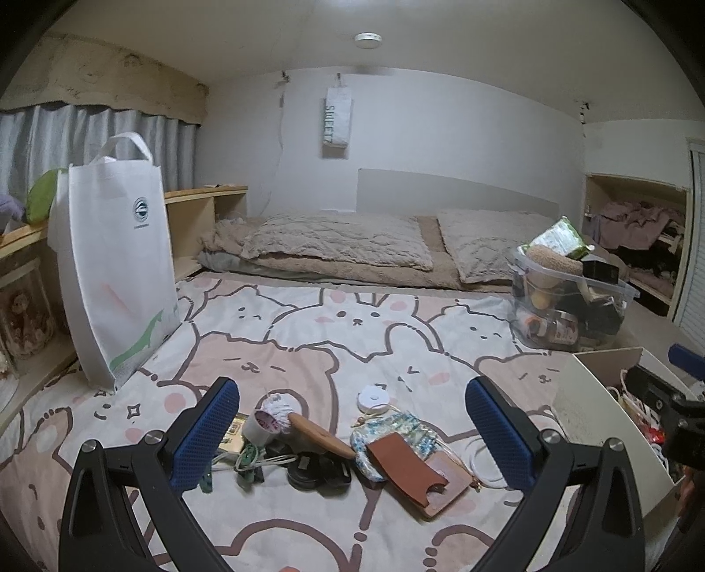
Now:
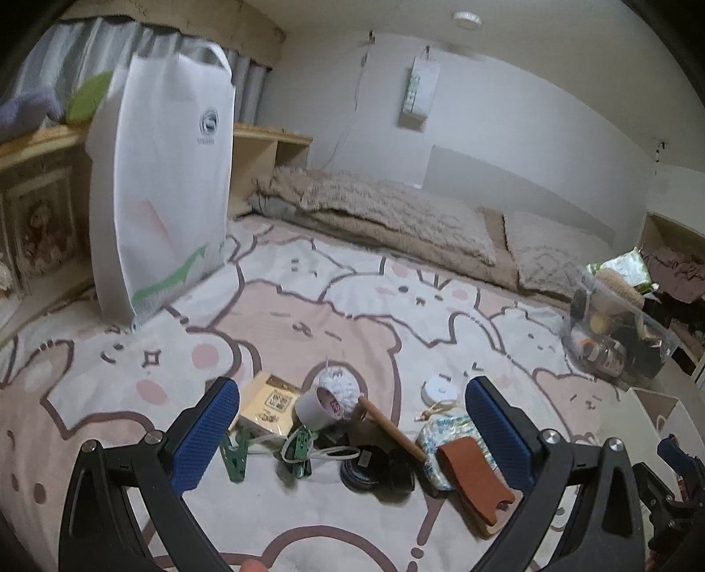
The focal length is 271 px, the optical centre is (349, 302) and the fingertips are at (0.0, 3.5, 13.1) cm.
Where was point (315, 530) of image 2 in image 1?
[270, 523]
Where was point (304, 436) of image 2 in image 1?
[250, 449]
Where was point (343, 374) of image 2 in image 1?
[281, 398]
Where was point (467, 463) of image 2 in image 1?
[394, 456]
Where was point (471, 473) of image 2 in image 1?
[398, 463]
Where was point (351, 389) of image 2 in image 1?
[289, 409]
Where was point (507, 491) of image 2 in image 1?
[439, 475]
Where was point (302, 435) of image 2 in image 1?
[248, 449]
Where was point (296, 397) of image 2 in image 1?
[243, 422]
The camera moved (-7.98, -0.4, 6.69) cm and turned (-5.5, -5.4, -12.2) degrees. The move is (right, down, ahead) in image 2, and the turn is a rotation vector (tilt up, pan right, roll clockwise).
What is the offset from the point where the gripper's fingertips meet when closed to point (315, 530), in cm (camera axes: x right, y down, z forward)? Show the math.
Match in image 1: (270, 523)
Lens distortion: noticeable, but triangulation still works here
Corrected for the turn = (270, 523) rotated by (5.5, 5.4, 12.2) degrees = (263, 461)
Disparity in y = 461 - 530 = -69 px
Pixels from centre = 461 - 302 = 159 px
Depth = (focal length · move down - pixels from centre · move ahead) / disparity = (271 · (-0.4) - 159 · 6.69) / (-69) = (-108.4 - 1063.71) / (-69) = -1172.11 / (-69) = 17.0 cm
Right of the camera ≈ -2.9 cm
Down from the camera ≈ 19.7 cm
From the fingertips = (right, down, depth) - fingertips = (-2.9, 19.7, 17.0) - (0.0, 3.5, 13.1) = (-2.9, 16.2, 3.9) cm
Would closing now pinch that exact spot? no
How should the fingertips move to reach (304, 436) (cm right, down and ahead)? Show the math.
Match in image 1: (250, 449)
Lens distortion: too large to triangulate
Depth by eye ≈ 23.6 cm
Right of the camera ≈ -4.4 cm
Down from the camera ≈ 12.9 cm
From the fingertips = (right, down, depth) - fingertips = (-4.4, 12.9, 23.6) - (0.0, 3.5, 13.1) = (-4.4, 9.4, 10.5) cm
Would closing now pinch that exact spot? no
